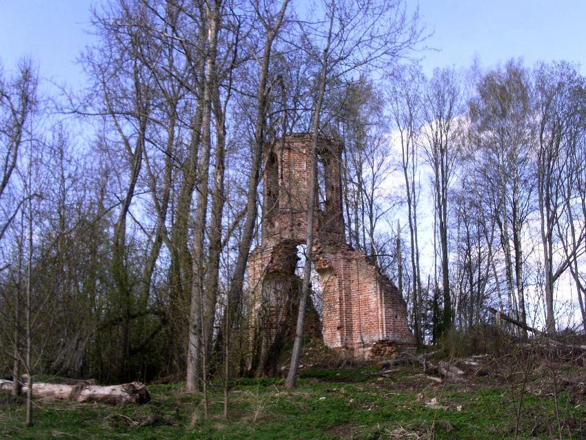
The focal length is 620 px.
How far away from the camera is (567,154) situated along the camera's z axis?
73.2 ft

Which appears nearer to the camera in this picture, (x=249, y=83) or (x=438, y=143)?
(x=249, y=83)

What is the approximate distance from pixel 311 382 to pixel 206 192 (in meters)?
4.77

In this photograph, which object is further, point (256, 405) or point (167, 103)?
point (167, 103)

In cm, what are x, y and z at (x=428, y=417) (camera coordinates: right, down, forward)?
(192, 280, 884)

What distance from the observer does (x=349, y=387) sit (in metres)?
11.7

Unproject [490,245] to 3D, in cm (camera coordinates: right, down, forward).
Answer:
(815, 104, 2572)

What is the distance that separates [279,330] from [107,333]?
3529 millimetres

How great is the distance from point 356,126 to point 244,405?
8.00 m

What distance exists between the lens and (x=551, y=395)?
9.58 metres

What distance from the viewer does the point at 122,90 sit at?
1648 centimetres

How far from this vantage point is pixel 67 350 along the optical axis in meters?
10.8

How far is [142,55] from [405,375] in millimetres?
8848

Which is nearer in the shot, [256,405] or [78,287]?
[256,405]

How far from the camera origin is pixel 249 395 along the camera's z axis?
404 inches

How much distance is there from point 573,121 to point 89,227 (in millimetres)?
17263

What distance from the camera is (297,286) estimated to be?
13.9m

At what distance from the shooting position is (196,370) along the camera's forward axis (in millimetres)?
10664

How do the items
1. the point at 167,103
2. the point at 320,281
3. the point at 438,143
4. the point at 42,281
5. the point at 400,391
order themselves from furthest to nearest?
the point at 438,143, the point at 320,281, the point at 167,103, the point at 400,391, the point at 42,281

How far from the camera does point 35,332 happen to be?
8203 millimetres

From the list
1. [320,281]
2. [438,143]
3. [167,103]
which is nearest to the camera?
[167,103]

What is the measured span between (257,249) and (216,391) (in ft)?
22.7

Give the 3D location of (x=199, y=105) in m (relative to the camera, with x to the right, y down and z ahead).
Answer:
(-1.88, -2.32, 12.58)
